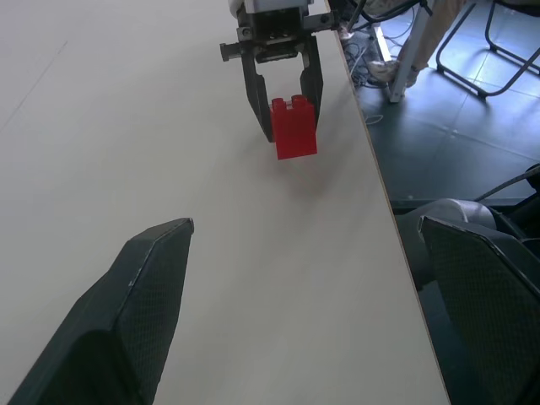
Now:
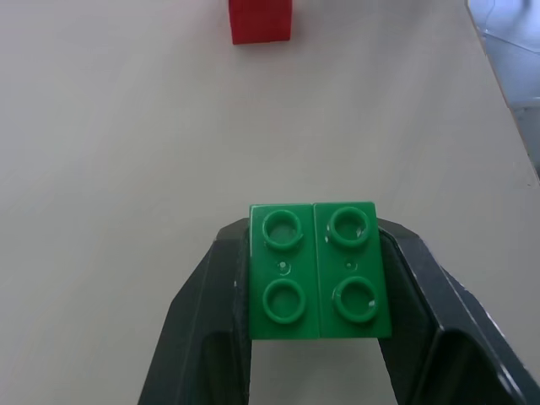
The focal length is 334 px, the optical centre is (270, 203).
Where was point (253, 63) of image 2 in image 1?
[252, 176]
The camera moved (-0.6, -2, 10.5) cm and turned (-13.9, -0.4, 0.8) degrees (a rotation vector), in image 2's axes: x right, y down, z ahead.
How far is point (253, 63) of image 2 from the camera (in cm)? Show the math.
In image 1: (252, 176)
Lens distortion: small
Without the rotation = (252, 176) rotated by (13.9, 0.4, -0.8) degrees = (253, 91)
Shift in y = 91 − 63 = 28 px
Pixels from centre = 91 − 203 = -112 px
Depth = (focal length × move down − pixels from centre × move ahead) / shift = (334 × (-2) − (-112) × 10.5) / 28 = (-668 − (-1176)) / 28 = 508 / 28 = 18.1 cm
